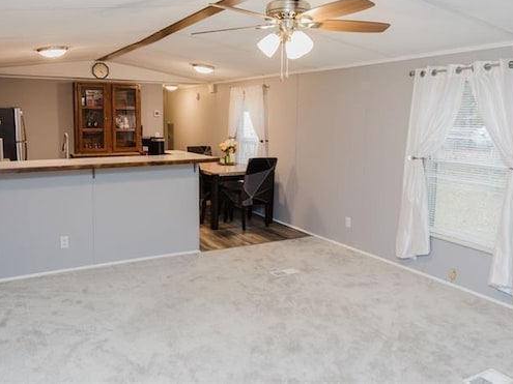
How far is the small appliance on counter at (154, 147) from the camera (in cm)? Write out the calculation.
Opposite edges: (142, 145), (164, 145)
Physical size ~ 27.0 cm
Size in pixels = 164 - 142 = 22 px
Focal length ~ 450 px
Distance = focal length * physical size / size in pixels = 450 * 27.0 / 22 = 552.3 cm
